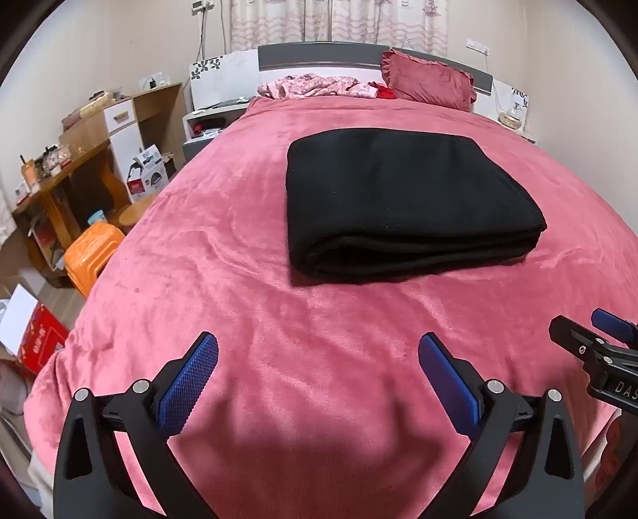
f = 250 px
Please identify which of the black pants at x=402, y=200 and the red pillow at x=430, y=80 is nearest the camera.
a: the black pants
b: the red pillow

a

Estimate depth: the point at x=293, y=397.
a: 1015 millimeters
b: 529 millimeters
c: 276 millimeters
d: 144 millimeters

d

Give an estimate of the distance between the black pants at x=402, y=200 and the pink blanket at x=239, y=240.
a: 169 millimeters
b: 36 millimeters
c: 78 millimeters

a

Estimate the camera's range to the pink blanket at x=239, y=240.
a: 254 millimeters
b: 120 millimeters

a

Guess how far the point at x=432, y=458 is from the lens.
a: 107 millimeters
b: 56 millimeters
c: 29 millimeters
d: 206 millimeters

a

